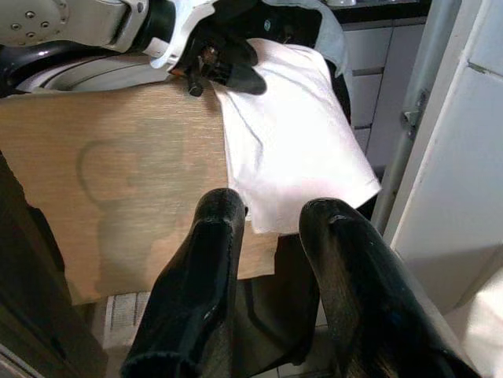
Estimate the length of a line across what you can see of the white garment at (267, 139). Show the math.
Actual size ≈ 14.1 cm
Edges: (226, 158), (340, 107)
Apparent size = √((340 - 226)² + (158 - 107)²) = 125 px
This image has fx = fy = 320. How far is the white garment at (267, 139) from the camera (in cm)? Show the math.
Depth = focal length · actual size / apparent size = 320 · 14.1 / 125 = 36.1 cm
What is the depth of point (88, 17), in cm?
21.6
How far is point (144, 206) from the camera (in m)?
0.394
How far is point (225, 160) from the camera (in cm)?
37.5
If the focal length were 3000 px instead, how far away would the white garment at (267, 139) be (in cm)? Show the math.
Depth = focal length · actual size / apparent size = 3000 · 14.1 / 125 = 338.4 cm
